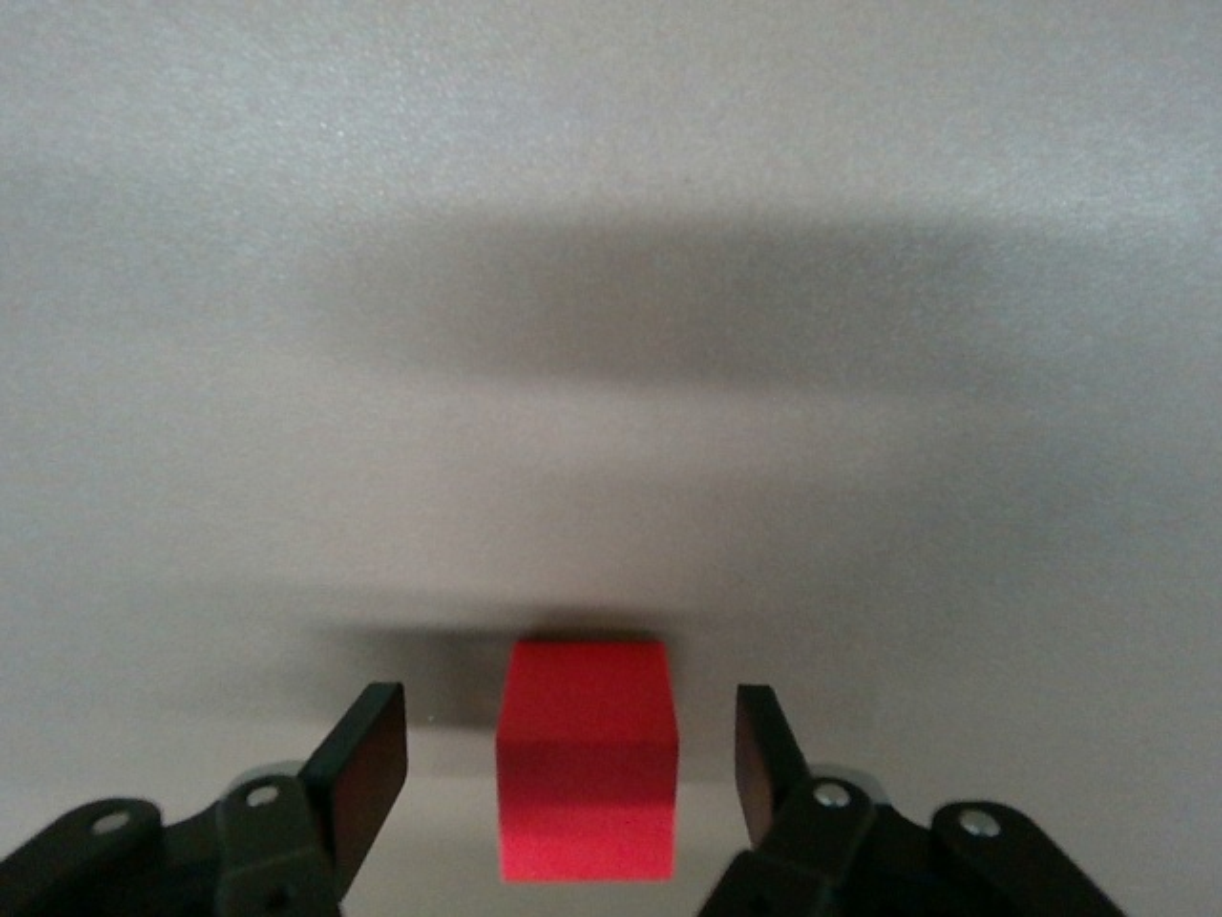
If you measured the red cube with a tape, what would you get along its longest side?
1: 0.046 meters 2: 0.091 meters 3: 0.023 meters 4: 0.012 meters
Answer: 1
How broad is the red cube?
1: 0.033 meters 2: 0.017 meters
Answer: 1
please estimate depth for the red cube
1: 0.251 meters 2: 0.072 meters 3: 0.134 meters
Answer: 3
